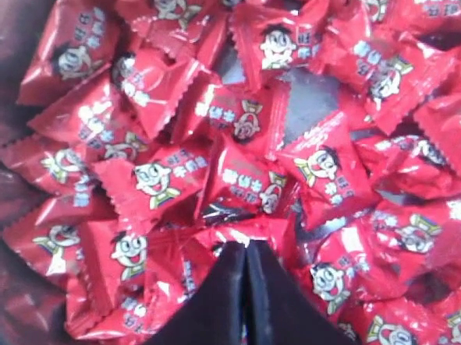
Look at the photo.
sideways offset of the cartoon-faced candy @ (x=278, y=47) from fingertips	Right by 1.1 centimetres
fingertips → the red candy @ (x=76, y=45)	8.6 centimetres
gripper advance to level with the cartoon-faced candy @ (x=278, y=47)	3.2 centimetres
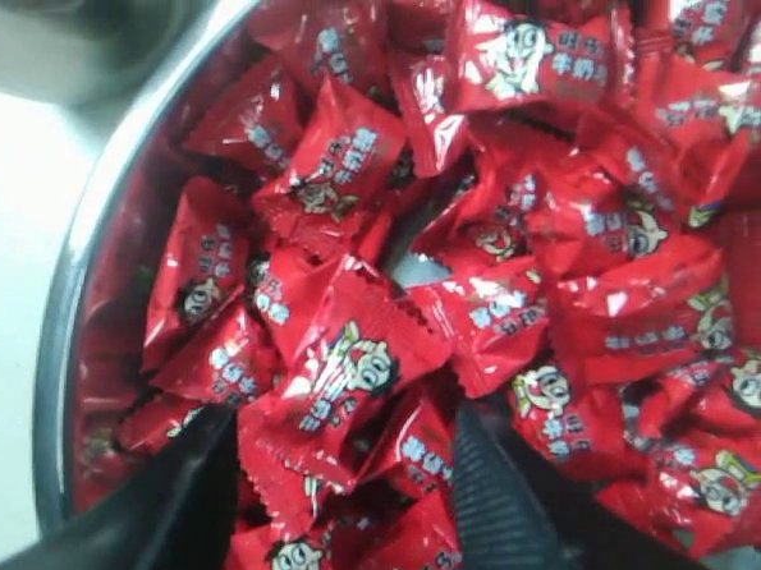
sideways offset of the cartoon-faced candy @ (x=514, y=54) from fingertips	Right by 3.5 centimetres
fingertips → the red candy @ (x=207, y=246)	6.0 centimetres
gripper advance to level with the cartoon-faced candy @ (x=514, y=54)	3.7 centimetres
